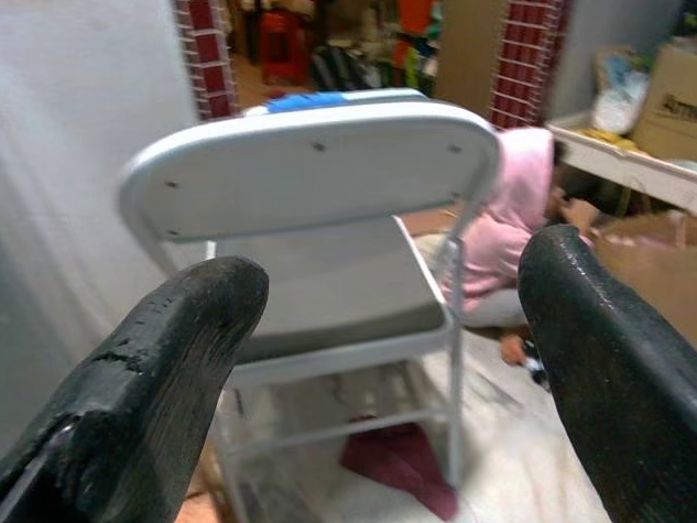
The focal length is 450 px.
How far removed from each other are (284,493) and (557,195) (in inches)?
34.39

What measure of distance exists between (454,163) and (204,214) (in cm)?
27.7

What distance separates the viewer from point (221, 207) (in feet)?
1.54

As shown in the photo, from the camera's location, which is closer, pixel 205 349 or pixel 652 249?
pixel 205 349

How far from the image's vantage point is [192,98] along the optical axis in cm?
79.1

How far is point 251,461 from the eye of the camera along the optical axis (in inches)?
36.16

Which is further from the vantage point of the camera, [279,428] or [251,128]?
[279,428]

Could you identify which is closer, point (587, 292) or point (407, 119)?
point (587, 292)

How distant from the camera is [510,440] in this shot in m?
0.94

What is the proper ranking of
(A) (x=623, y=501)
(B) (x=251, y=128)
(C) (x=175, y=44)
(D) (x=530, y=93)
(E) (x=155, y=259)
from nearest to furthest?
(A) (x=623, y=501) → (B) (x=251, y=128) → (E) (x=155, y=259) → (C) (x=175, y=44) → (D) (x=530, y=93)

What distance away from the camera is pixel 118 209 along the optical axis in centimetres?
44.5

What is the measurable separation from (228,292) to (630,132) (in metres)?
1.55

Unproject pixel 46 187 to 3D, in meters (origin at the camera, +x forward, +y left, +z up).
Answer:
(0.764, 0.524, 0.128)

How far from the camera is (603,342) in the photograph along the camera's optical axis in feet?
0.23

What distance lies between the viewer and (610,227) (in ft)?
3.66

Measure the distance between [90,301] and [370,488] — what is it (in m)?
0.67

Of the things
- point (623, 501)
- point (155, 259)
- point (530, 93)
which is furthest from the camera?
point (530, 93)

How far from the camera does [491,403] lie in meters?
1.02

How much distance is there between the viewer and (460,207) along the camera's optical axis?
586mm

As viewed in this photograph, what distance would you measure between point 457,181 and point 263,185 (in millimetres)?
227

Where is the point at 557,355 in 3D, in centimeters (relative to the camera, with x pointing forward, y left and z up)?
(8.3, -3.9, -1.8)

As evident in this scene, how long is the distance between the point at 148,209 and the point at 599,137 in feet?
4.29

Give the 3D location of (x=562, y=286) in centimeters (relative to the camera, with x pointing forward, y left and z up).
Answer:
(8.2, -4.0, -0.5)
